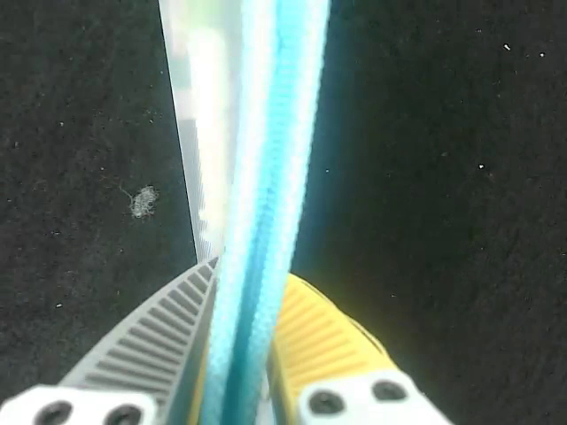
Depth of point (370, 122) from the viewer?
=> approx. 0.199m
So is point (208, 157) further from the camera than 0.36m, would you say? Answer yes or no.
=> no
what depth is point (162, 334) at
=> approx. 0.095m
What is the distance between the camera and point (31, 237)?
=> approx. 0.179m
Less than 0.3m between the lens and point (432, 374)? Answer yes or no.
=> yes
